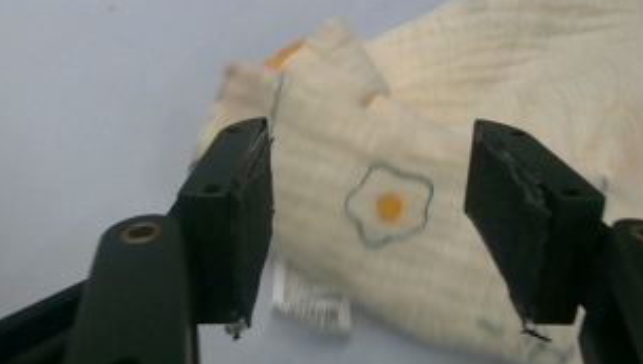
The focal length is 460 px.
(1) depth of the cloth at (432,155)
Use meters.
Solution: About 0.189 meters.
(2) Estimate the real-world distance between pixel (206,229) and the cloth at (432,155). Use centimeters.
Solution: Around 13.0 centimeters.
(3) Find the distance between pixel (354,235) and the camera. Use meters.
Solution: Approximately 0.181 meters.
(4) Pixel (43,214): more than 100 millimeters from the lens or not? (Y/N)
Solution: Y.
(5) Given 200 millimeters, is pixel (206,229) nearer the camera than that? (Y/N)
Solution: Y.
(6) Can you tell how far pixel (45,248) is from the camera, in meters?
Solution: The depth is 0.186 meters.
